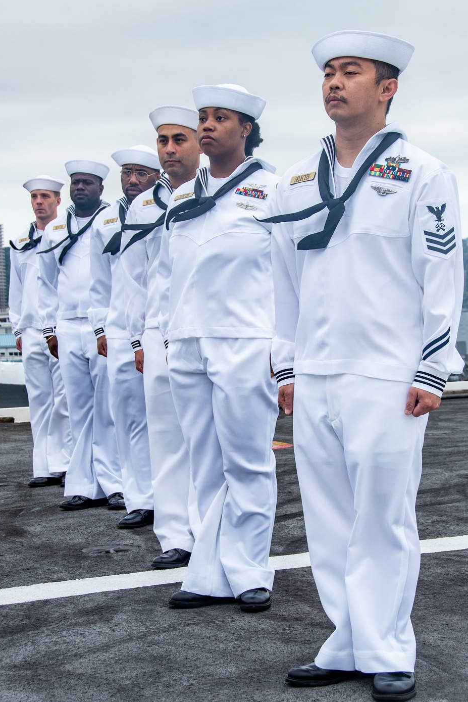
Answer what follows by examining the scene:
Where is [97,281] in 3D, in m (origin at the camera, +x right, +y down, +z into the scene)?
(-1.02, -0.52, 6.90)

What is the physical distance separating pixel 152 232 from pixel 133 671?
2.98 metres

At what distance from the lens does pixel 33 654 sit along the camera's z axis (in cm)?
363

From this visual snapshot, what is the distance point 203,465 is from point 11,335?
2710 inches

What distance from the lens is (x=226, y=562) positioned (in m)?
4.33

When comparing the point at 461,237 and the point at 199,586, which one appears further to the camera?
the point at 199,586

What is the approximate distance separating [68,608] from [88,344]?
3376 mm

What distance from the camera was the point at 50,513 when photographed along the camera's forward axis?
6.70 meters

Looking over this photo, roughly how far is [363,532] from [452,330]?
738 millimetres

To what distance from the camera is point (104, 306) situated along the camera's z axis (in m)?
6.93

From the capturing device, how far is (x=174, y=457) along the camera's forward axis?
5.21m

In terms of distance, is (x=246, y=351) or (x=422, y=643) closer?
(x=422, y=643)

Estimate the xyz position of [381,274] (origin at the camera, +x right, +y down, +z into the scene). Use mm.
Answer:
(496, -255, 3104)

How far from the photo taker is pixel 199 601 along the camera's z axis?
424cm

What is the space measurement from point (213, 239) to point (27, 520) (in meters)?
2.93

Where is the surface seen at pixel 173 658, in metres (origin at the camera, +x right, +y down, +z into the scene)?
(-0.23, 1.17, 3.51)

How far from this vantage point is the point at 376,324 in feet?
10.1

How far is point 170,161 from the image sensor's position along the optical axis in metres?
5.46

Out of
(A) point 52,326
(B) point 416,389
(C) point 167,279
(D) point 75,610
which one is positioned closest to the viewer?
(B) point 416,389

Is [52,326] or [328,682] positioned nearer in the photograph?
[328,682]

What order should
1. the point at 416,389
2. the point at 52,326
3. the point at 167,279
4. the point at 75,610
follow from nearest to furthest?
1. the point at 416,389
2. the point at 75,610
3. the point at 167,279
4. the point at 52,326

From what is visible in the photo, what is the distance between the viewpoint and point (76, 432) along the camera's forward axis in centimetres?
750

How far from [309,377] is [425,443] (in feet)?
22.6
